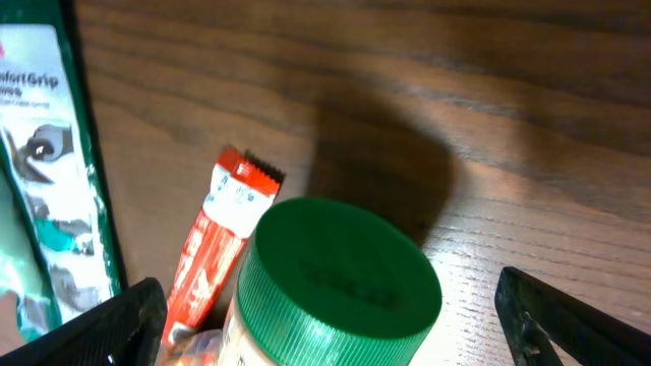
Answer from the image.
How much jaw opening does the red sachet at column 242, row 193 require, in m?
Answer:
0.028
